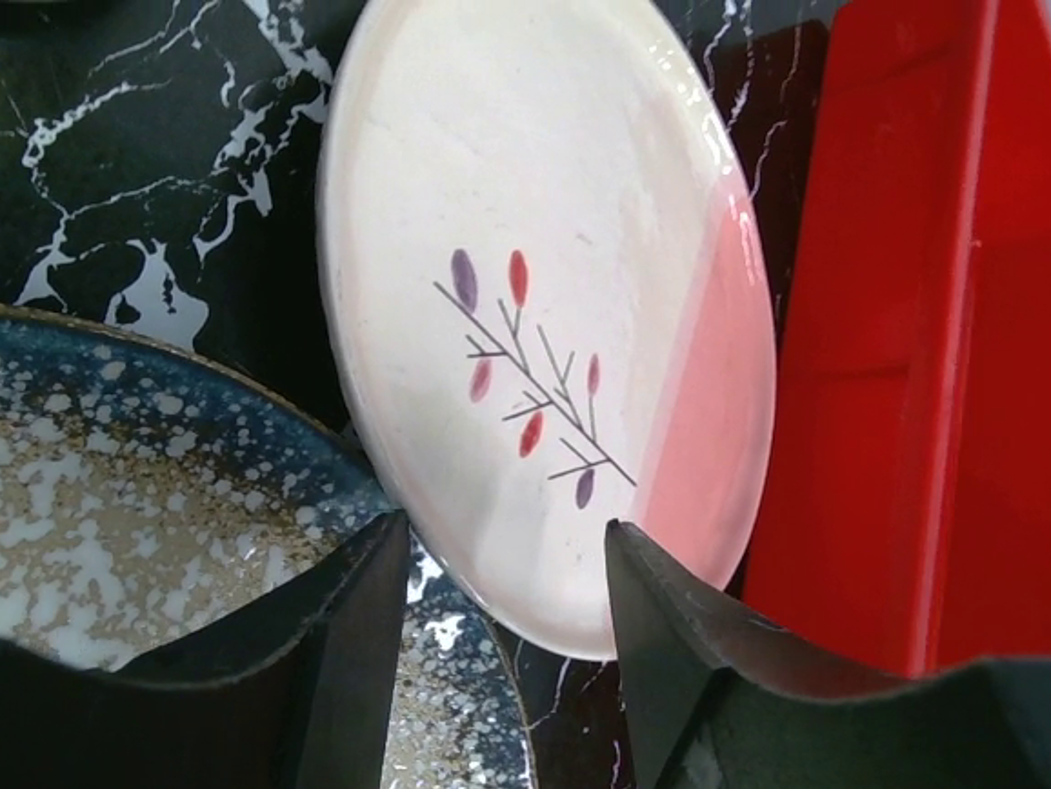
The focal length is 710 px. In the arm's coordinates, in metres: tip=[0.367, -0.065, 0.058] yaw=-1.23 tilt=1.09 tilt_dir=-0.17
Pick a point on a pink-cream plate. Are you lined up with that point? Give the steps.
Pink-cream plate: pixel (548, 295)
Spot straight below the gripper: (455, 527)
Gap right in the image ≈ 0.036 m
Gap up in the image ≈ 0.060 m
Image right, in the arm's axes = (cos(yaw), sin(yaw)) = (cos(-1.23), sin(-1.23)) = (0.334, -0.942)
Image up, in the arm's axes = (-sin(yaw), cos(yaw)) = (0.942, 0.334)
Move = gap right × image right + gap up × image up = 0.036 × (0.334, -0.942) + 0.060 × (0.942, 0.334) = (0.069, -0.014) m
New position = tip + move = (0.367, -0.065) + (0.069, -0.014) = (0.436, -0.079) m
Distance to move = √(0.069² + (-0.014)²) = 0.070 m
Lined up (within 0.02 m)? 0.070 ≥ 0.02, so no
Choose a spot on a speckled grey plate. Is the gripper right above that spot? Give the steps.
Speckled grey plate: pixel (128, 489)
Spot straight below the gripper: (455, 527)
Gap right in the image ≈ -0.064 m
Gap up in the image ≈ 0.009 m
Image right, in the arm's axes = (cos(yaw), sin(yaw)) = (cos(-1.23), sin(-1.23)) = (0.334, -0.942)
Image up, in the arm's axes = (-sin(yaw), cos(yaw)) = (0.942, 0.334)
Move = gap right × image right + gap up × image up = -0.064 × (0.334, -0.942) + 0.009 × (0.942, 0.334) = (-0.013, 0.063) m
New position = tip + move = (0.367, -0.065) + (-0.013, 0.063) = (0.354, -0.002) m
Distance to move = √((-0.013)² + 0.063²) = 0.064 m
Lined up (within 0.02 m)? 0.064 ≥ 0.02, so no
